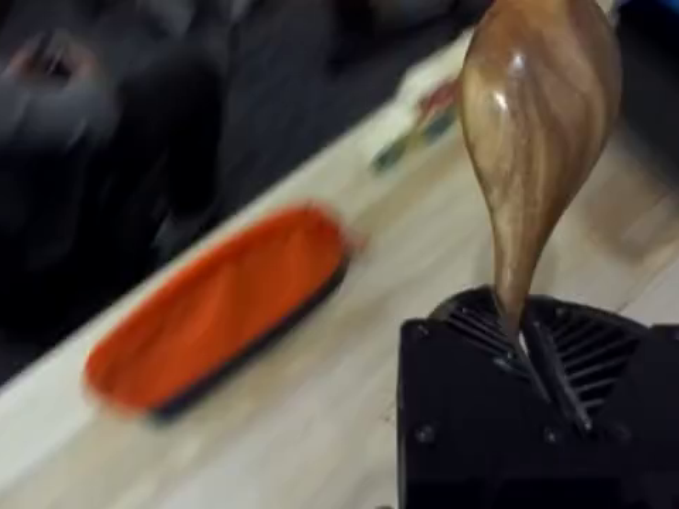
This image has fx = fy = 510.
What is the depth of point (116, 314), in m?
0.508
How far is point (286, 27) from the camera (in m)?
1.964
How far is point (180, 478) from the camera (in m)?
0.427
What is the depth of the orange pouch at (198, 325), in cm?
40.4
